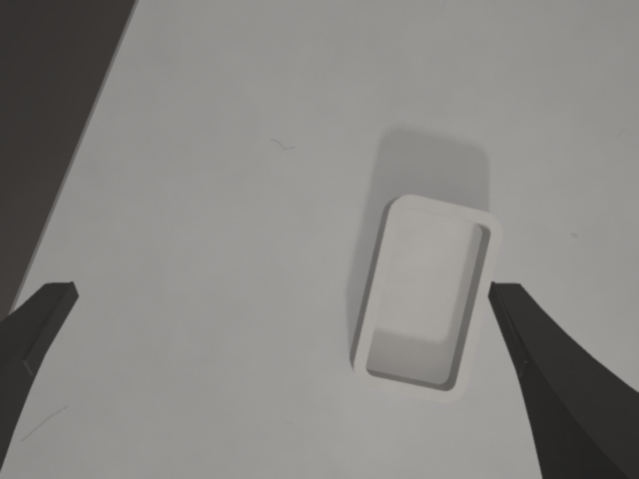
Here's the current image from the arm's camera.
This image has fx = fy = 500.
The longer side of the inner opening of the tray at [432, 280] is 6.1 centimetres.
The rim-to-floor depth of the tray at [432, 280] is 0.8 centimetres.
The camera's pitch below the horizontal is 86 deg.
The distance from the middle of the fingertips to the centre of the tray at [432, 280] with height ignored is 5.2 centimetres.
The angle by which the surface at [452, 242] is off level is 0 deg.
